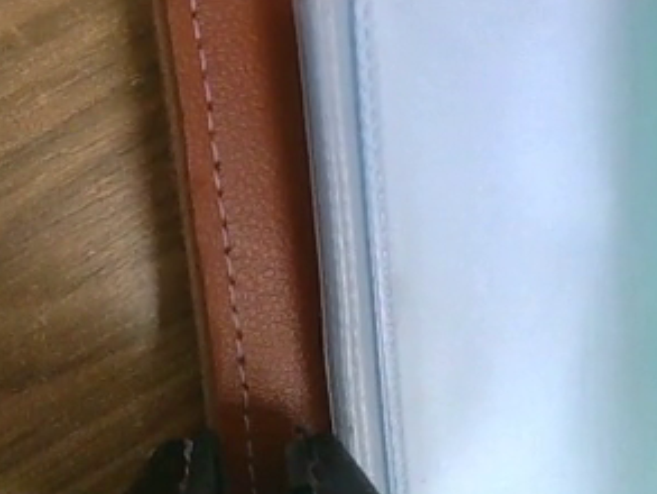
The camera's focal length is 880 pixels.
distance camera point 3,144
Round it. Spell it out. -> Eight centimetres
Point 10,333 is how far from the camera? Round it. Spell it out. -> Nine centimetres
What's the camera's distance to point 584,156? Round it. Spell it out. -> Eleven centimetres
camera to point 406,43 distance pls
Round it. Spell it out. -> Nine centimetres
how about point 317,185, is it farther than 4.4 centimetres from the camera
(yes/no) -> Yes
